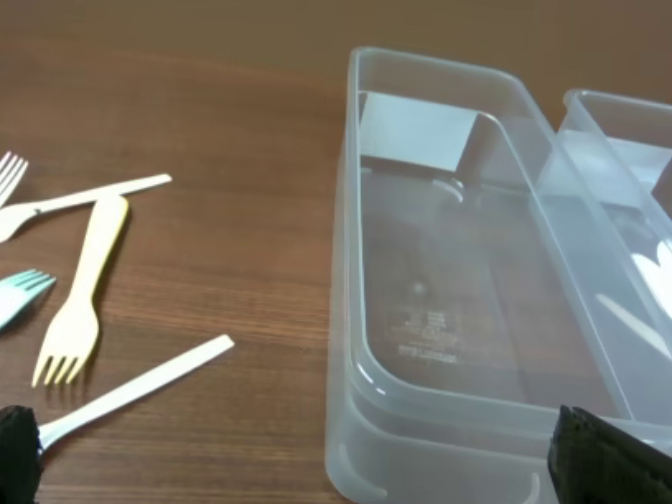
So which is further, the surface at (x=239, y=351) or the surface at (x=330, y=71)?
The surface at (x=330, y=71)
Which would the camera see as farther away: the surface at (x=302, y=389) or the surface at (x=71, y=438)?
The surface at (x=302, y=389)
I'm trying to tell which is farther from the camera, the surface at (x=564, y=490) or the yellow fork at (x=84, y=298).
The yellow fork at (x=84, y=298)
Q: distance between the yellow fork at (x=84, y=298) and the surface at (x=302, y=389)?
13.2 cm
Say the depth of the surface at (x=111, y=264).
32.2 cm
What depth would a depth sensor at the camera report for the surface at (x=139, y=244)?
34.0 cm
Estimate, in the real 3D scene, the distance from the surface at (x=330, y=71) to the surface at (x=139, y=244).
34.4 cm
